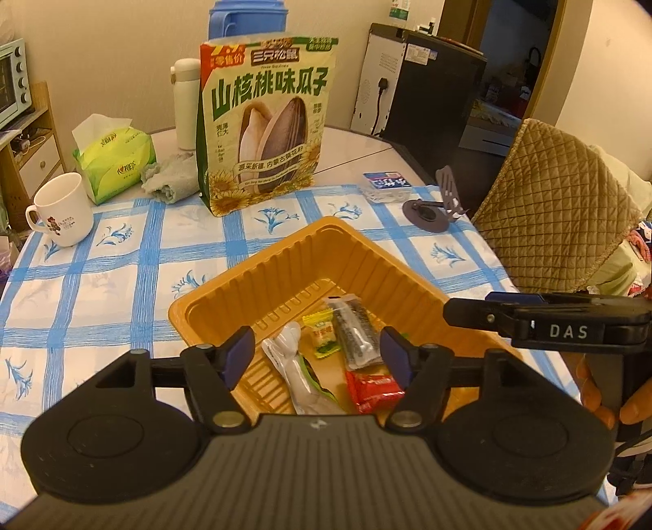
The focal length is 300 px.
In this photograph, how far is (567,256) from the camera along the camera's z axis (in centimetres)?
59.6

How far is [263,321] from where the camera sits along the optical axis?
31.3cm

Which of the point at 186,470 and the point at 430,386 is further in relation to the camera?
the point at 430,386

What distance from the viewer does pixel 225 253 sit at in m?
0.377

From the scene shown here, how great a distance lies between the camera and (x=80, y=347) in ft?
0.811

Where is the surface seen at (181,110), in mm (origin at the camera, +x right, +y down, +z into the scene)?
(-261, -281, 488)

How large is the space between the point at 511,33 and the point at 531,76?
2.828 feet

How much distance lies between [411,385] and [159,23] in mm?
1156

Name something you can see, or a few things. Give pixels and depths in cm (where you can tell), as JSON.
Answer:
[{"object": "clear white packet", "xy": [294, 367]}, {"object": "large sunflower-seed bag", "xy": [265, 135], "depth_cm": 38.1}, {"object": "red packet", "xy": [375, 389], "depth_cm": 24.7}, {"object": "yellow-green candy", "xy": [323, 332], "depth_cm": 29.5}, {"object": "dark seaweed snack packet", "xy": [355, 332], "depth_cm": 29.4}, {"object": "orange plastic tray", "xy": [285, 265], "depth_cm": 31.4}]

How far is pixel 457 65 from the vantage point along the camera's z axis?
2.313ft

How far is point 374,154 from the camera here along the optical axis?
645 millimetres

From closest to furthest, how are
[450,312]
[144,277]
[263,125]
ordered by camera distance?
[450,312], [144,277], [263,125]

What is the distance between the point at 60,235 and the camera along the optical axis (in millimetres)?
313

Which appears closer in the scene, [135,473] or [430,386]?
[135,473]

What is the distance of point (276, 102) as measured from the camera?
355mm

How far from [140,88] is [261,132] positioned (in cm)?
84.8

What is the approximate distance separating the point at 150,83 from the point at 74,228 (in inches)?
31.86

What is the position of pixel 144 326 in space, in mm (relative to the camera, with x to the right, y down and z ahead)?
(-187, 74, 284)
